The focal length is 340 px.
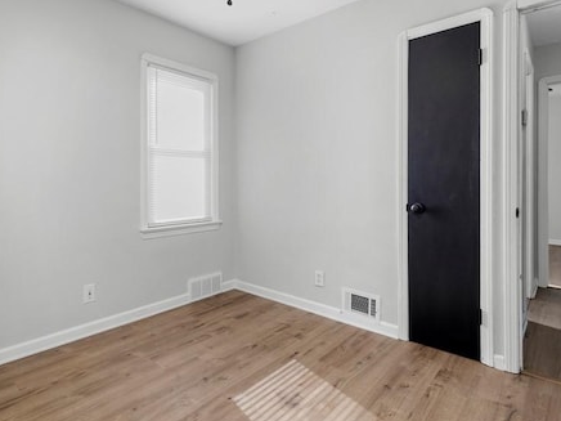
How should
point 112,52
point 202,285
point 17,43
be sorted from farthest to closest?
1. point 202,285
2. point 112,52
3. point 17,43

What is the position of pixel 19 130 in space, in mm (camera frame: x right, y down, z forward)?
(-1758, -536, 2079)

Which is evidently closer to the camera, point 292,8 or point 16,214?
point 16,214

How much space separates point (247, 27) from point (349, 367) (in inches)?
118

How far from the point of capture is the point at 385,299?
2832 mm

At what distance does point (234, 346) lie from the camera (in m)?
2.52

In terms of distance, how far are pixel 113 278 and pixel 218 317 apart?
951mm

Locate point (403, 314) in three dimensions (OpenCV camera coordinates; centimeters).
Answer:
(89, 76, 271)

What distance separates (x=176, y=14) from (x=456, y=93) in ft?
7.68

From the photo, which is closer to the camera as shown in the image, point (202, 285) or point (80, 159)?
point (80, 159)

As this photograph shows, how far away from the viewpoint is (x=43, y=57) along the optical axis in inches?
85.1

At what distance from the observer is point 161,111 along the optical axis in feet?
9.89

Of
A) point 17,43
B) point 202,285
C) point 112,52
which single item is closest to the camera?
point 17,43

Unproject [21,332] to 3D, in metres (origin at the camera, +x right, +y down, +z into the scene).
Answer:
(-1.77, 0.83, 2.18)

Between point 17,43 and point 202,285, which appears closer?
point 17,43

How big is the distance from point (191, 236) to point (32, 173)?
151 cm

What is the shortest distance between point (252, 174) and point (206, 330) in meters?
1.64

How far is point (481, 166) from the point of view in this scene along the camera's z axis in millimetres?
2325

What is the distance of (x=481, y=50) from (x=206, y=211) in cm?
265

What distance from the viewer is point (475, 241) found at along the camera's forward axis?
94.3 inches

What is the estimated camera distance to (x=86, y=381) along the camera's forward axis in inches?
78.0

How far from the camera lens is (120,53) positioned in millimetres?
2611

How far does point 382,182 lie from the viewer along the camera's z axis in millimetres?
2781
